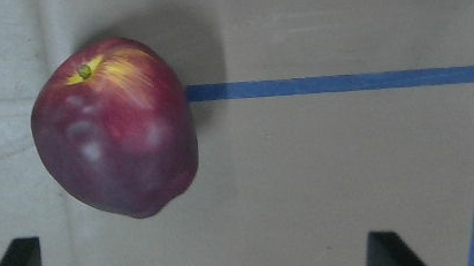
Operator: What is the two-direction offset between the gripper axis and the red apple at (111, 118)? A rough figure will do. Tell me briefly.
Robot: Move the gripper 3 centimeters left and 2 centimeters up.
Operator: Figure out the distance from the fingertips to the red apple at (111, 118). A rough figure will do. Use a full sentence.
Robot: The red apple at (111, 118) lies roughly 9 centimeters from the fingertips.
